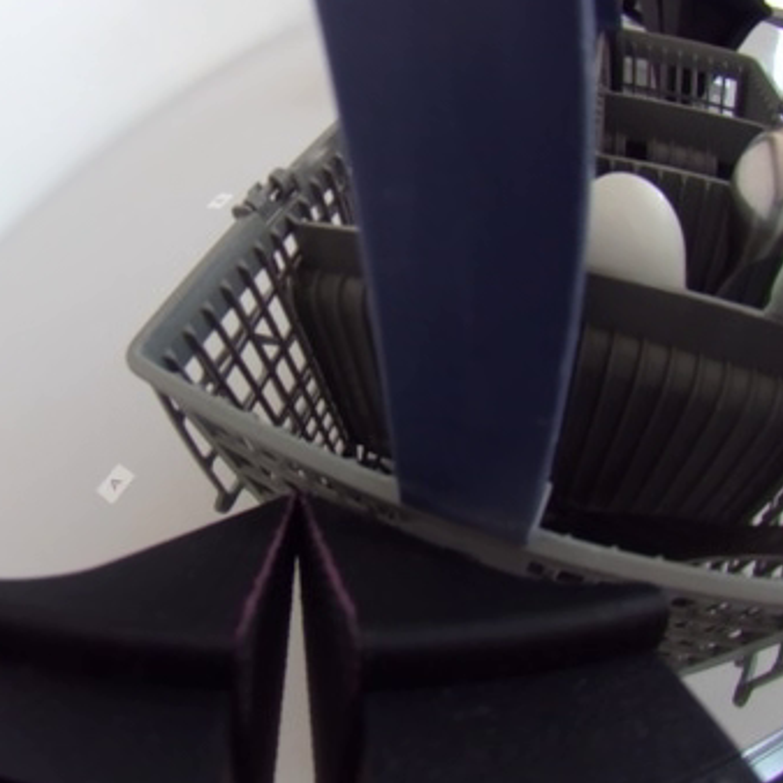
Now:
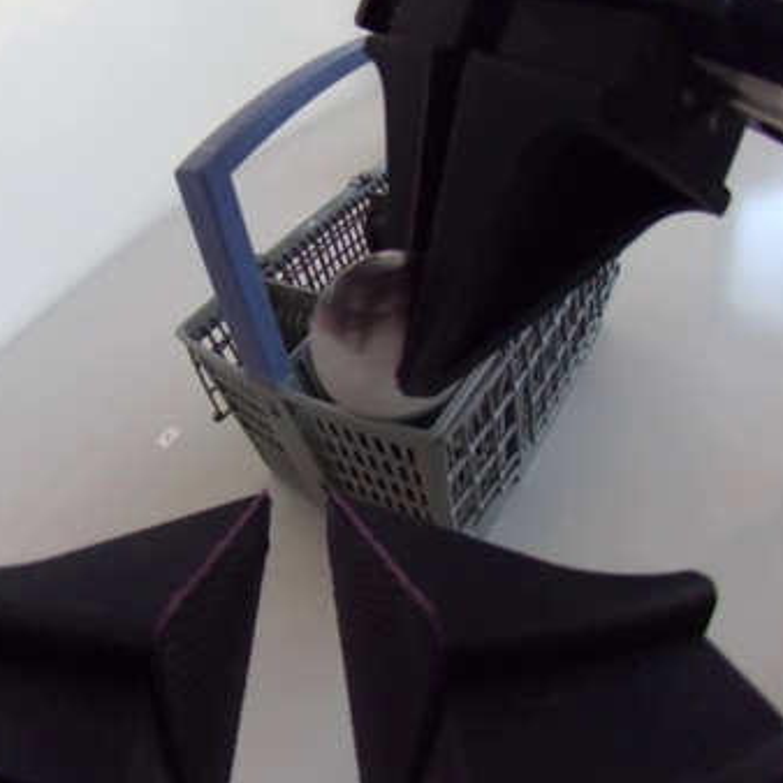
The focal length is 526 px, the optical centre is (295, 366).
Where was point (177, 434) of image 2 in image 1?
[128, 478]
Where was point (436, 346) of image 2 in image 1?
moved
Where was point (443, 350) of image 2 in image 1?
moved
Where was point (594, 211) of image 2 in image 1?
moved
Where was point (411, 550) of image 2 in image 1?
on the gripper
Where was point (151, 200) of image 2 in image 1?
[65, 146]
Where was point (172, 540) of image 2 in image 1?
on the gripper
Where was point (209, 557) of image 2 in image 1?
on the gripper
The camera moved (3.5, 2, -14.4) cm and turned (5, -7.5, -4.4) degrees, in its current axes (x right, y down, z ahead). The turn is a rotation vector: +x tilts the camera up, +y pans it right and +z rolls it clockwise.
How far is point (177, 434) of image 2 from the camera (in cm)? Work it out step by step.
Match in image 1: (128, 478)
Lens distortion: too large to triangulate
Depth by eye ~ 38.5 cm
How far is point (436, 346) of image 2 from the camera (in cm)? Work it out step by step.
Match in image 1: it moved, so can't triangulate
Depth by eye ~ 10.4 cm
